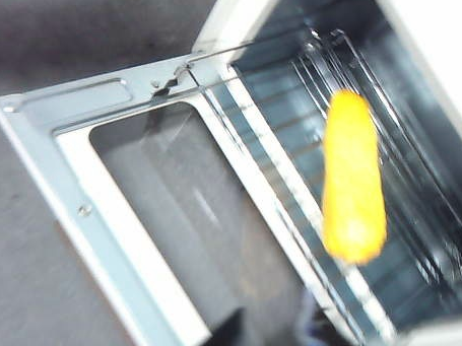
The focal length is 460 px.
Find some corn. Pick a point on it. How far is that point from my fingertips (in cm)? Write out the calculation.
Where the fingertips would meet: pixel (278, 319), depth ≈ 13.4 cm
Corn: pixel (354, 183), depth ≈ 30.2 cm
Forward = object depth - fingertip depth = 30.2 - 13.4 = 16.8 cm
Right of the fingertips ≈ 5.0 cm
Down from the fingertips ≈ -5.8 cm
Total distance = sqrt(forward^2 + right^2 + down^2) = sqrt(16.8^2 + 5.0^2 + (-5.8)^2) = 18.5 cm
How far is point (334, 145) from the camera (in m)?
0.316
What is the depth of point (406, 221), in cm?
43.5
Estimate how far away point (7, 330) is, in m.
0.279
